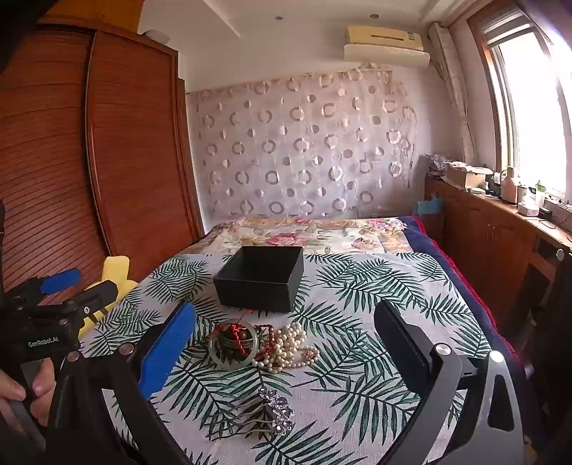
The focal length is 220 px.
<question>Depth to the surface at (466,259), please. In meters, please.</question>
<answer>1.22 metres</answer>
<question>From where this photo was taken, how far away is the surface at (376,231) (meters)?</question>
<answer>1.30 metres</answer>
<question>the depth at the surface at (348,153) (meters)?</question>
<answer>1.96 metres</answer>
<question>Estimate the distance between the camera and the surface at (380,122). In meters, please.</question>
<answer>1.76 metres</answer>
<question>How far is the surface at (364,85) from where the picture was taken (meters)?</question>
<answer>1.64 metres</answer>
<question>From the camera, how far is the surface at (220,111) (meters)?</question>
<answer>1.97 metres</answer>
